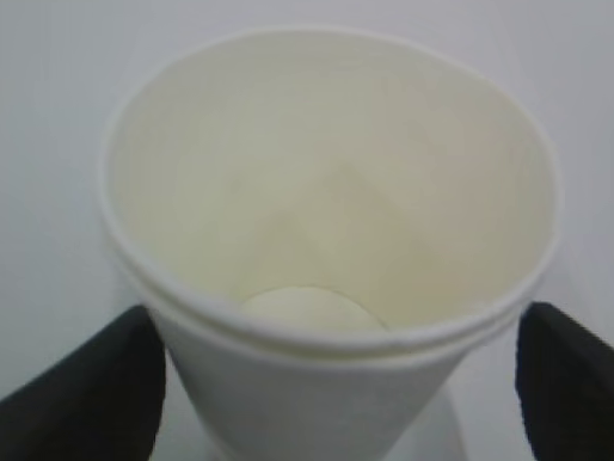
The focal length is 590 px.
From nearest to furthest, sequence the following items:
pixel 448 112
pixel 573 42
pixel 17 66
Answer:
1. pixel 448 112
2. pixel 17 66
3. pixel 573 42

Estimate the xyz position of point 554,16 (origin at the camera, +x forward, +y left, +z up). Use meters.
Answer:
(0.291, -0.126, 0.109)

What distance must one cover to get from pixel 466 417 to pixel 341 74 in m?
0.086

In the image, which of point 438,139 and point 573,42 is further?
point 573,42

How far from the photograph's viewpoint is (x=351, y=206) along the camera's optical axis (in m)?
0.143

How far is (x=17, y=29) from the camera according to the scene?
0.238 meters

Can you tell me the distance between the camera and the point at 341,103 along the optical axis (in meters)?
0.126

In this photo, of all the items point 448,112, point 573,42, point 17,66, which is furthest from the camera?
point 573,42

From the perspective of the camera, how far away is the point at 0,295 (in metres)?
0.155

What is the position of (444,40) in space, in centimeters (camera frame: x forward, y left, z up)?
(26.5, -6.4, 8.8)

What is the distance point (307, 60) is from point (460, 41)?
17.1 cm

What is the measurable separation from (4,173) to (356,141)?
0.116 m

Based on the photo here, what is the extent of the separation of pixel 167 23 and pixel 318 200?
5.91 inches

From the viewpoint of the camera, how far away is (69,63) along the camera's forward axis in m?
0.225

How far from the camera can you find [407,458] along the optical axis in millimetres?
136

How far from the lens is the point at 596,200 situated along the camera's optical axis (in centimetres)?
20.0

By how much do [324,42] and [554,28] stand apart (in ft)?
0.696

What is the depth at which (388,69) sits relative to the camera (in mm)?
120

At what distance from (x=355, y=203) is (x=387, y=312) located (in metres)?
0.032

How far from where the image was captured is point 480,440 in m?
0.140

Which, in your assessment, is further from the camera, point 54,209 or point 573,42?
point 573,42

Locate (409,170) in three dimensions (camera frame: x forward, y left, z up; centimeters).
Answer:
(13.1, -2.3, 1.4)

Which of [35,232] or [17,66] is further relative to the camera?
[17,66]
